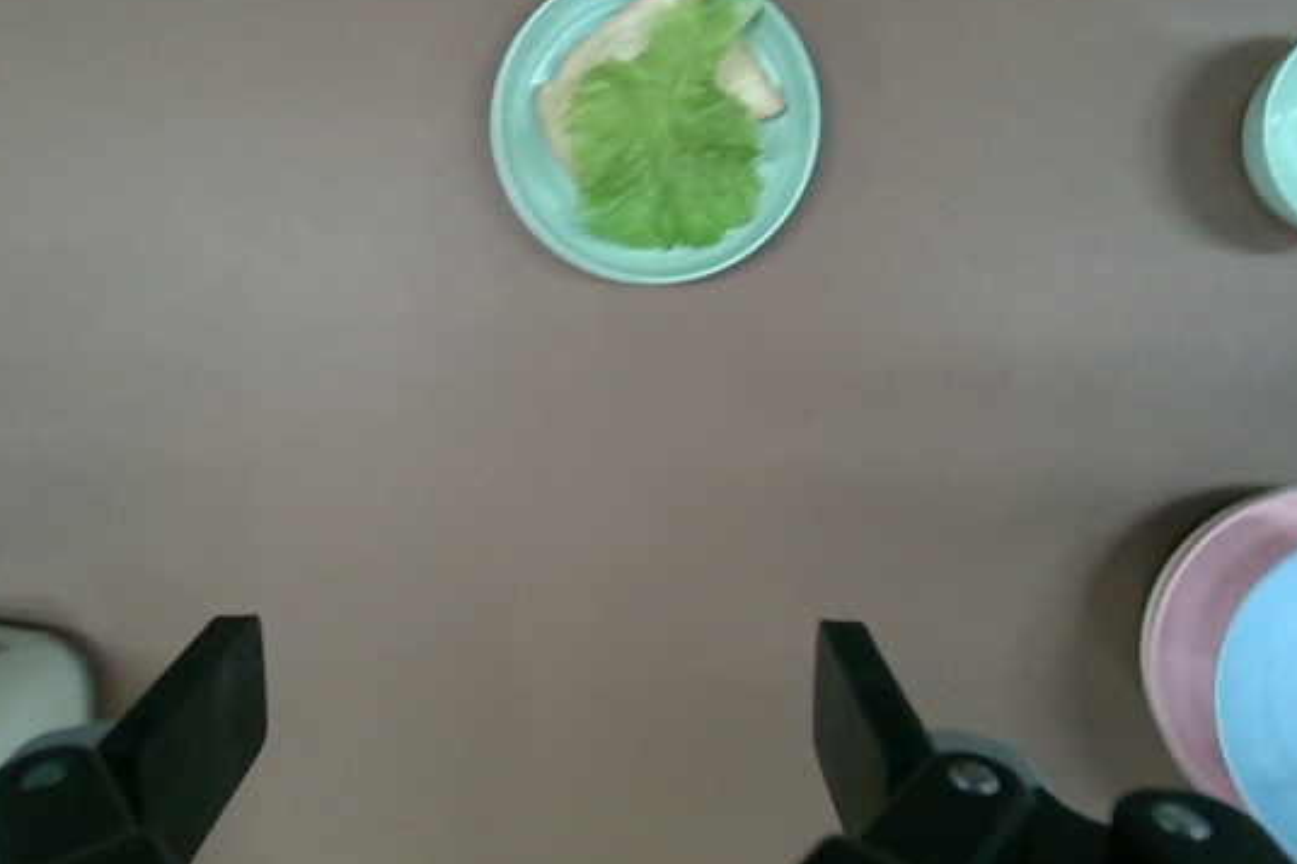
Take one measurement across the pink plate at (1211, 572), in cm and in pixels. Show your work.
True span: about 17.1 cm
Edge pixels: (1171, 756), (1289, 488)
Apparent span = sqrt((1289 - 1171)^2 + (756 - 488)^2) = 293 px
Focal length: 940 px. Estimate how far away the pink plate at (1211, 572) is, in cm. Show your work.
Depth = focal length * true span / apparent span = 940 * 17.1 / 293 = 54.9 cm
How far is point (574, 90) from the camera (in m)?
0.579
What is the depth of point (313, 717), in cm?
60.5
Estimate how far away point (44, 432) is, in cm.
61.4
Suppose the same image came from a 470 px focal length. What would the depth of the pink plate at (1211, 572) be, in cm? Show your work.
Depth = focal length * true span / apparent span = 470 * 17.1 / 293 = 27.4 cm
